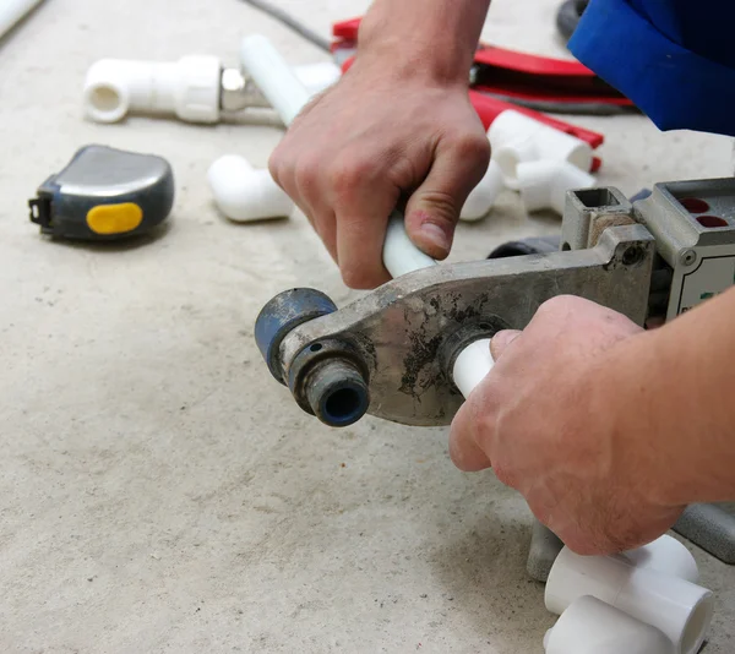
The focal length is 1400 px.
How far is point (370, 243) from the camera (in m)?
0.607
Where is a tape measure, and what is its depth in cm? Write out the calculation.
Position in the image: (104, 196)
Edges: (31, 211), (173, 181)
Apparent span = √((173 - 31)² + (211 - 181)²) = 145 px
Physical span ≈ 7.8 cm
Distance from the camera = focal length × physical span / apparent span = 1400 × 7.8 / 145 = 75.3 cm
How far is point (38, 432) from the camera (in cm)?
63.9
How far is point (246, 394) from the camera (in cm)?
66.6
